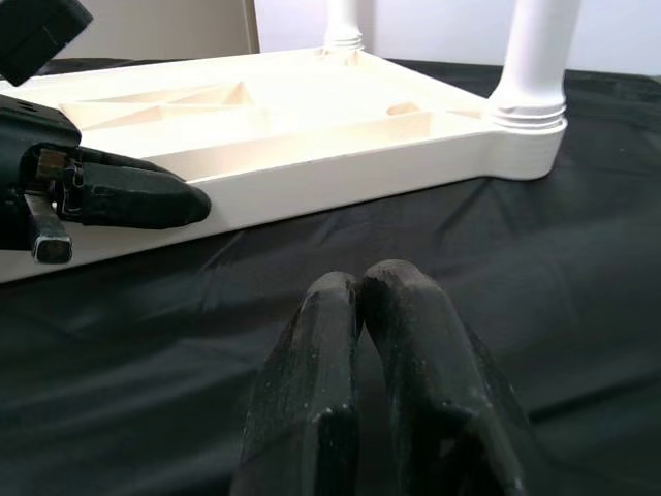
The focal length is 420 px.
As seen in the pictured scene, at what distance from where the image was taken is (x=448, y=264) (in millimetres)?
211

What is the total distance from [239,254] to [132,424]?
97 mm

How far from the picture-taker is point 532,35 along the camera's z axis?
23.9 centimetres

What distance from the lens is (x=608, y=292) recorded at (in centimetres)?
19.3

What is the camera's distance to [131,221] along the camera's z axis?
184 mm

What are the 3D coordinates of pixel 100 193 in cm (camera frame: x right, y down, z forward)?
(-9.6, -2.1, 17.1)

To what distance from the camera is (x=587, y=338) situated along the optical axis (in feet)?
0.570

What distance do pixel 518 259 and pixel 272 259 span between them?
12.8 centimetres

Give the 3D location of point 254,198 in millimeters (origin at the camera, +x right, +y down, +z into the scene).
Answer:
(-43, -25, 230)

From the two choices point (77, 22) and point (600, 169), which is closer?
point (77, 22)

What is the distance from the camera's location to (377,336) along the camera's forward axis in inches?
3.37

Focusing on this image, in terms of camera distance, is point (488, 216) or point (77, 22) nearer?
point (77, 22)

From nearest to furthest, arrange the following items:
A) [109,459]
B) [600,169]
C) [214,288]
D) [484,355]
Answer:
[484,355], [109,459], [214,288], [600,169]

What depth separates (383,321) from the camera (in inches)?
3.18

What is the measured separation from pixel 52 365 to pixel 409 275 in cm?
16.3

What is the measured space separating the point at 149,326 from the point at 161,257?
4.9cm

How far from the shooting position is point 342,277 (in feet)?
0.303

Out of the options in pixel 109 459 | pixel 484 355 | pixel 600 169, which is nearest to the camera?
pixel 484 355

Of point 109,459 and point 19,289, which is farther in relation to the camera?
point 19,289

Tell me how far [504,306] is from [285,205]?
12.7cm

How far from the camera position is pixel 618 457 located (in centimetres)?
13.9

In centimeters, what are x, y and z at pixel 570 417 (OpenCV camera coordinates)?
(8.6, 6.3, 14.9)

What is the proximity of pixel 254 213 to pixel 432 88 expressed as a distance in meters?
0.197
